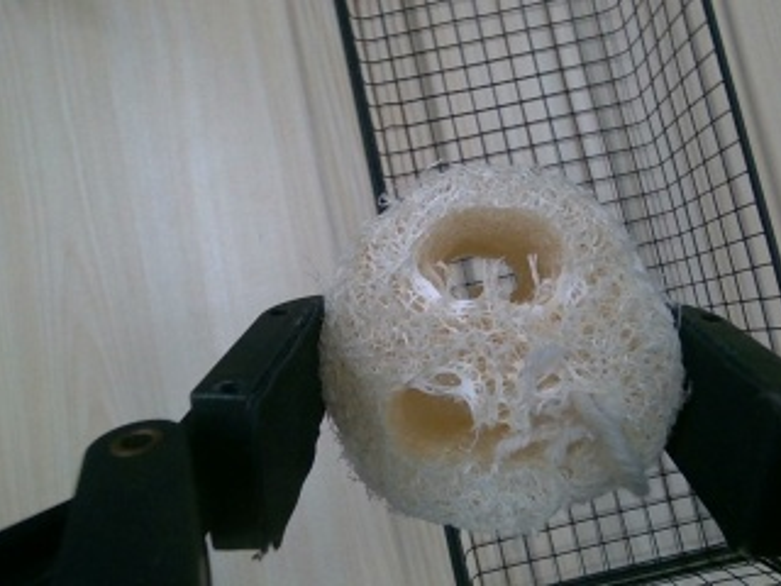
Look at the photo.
the pale loofah sponge aperture needed: 5.6 centimeters
camera-to-pale loofah sponge distance: 7.8 centimeters
